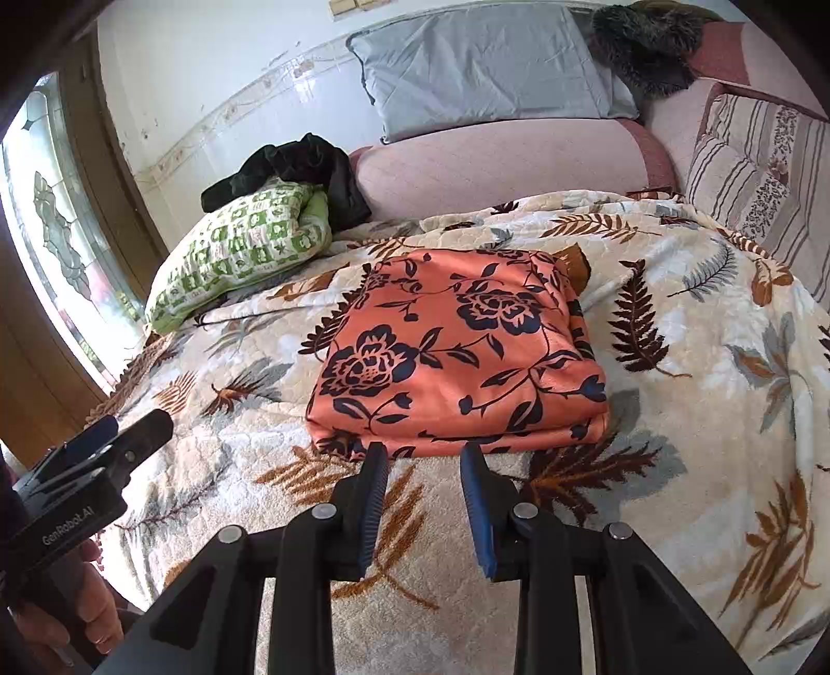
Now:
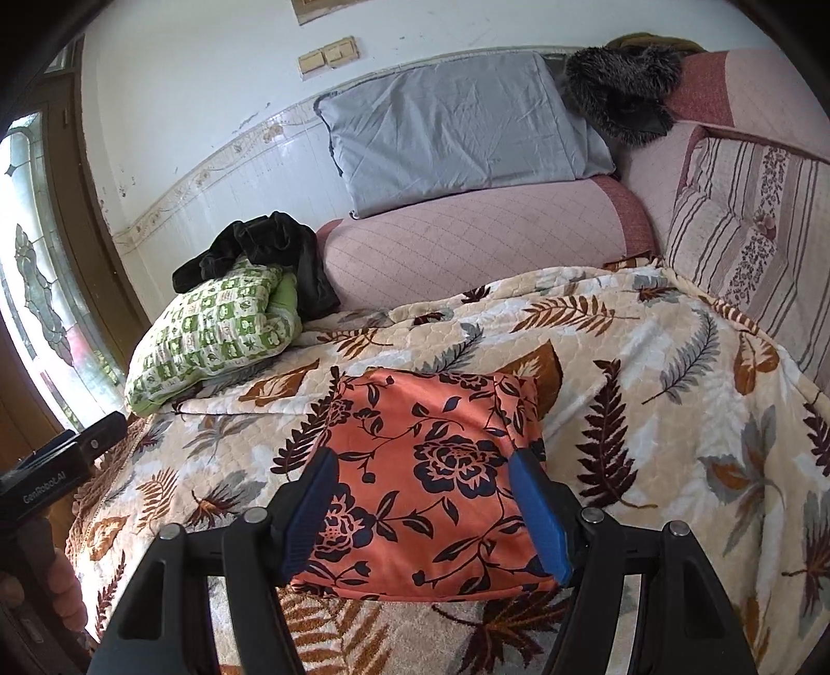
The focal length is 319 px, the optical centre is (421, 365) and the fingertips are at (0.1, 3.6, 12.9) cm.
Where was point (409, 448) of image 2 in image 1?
[450, 297]
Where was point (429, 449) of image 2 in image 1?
[472, 295]
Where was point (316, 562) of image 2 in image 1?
[350, 399]
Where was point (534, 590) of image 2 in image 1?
[582, 439]
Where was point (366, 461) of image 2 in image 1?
[408, 305]
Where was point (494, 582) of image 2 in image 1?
[546, 409]
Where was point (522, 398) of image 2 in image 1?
[556, 268]
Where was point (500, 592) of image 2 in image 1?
[548, 436]
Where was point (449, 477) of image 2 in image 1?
[492, 316]
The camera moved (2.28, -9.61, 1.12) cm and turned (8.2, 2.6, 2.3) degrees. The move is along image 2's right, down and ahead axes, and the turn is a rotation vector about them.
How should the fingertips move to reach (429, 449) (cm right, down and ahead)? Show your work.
In image 1: (472, 295)
Lens distortion: small
Corrected for the turn = (472, 295) rotated by (-8.2, -2.6, -2.3) degrees = (454, 340)
Shift in y = 340 − 449 = -109 px
Pixels from centre = 340 − 365 = -25 px
Depth = (focal length × move down − pixels from centre × move ahead) ÷ shift = (319 × (-9.61) − (-25) × 1.12) ÷ (-109) = (-3065.59 − (-28)) ÷ (-109) = -3037.59 ÷ (-109) = 27.9 cm
Right of the camera ≈ 0.8 cm
Down from the camera ≈ 7.5 cm
Offset = (right, down, depth) − fingertips = (0.8, 7.5, 27.9) − (0.1, 3.6, 12.9) = (0.7, 3.9, 15.0) cm
Between the fingers? no
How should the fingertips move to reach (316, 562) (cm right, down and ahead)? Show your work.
In image 1: (350, 399)
Lens distortion: too large to triangulate
Depth ≈ 20.7 cm
Right of the camera ≈ -8.2 cm
Down from the camera ≈ 15.5 cm
Offset = (right, down, depth) − fingertips = (-8.2, 15.5, 20.7) − (0.1, 3.6, 12.9) = (-8.3, 11.9, 7.8) cm
Between the fingers? no
